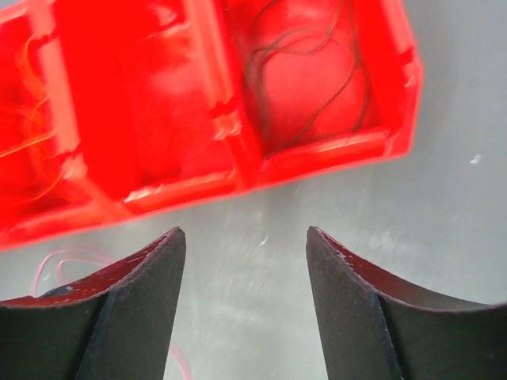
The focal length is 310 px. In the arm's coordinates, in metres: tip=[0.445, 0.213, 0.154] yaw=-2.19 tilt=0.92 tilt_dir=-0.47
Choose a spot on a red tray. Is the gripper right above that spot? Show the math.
Red tray: pixel (143, 107)
Going straight down, the gripper lands at: (276, 220)
Offset right in the image ~ -0.128 m
Offset up in the image ~ 0.107 m
Image right, in the arm's axes = (cos(yaw), sin(yaw)) = (cos(-2.19), sin(-2.19)) = (-0.580, -0.814)
Image up, in the arm's axes = (-sin(yaw), cos(yaw)) = (0.814, -0.580)
Move = offset right * image right + offset up * image up = -0.128 * (-0.580, -0.814) + 0.107 * (0.814, -0.580) = (0.161, 0.042) m
Goal = tip + move = (0.445, 0.213) + (0.161, 0.042) = (0.606, 0.255) m
Distance to move = sqrt(0.161**2 + 0.042**2) = 0.166 m
Lined up (within 0.02 m)? 0.166 >= 0.02, so no
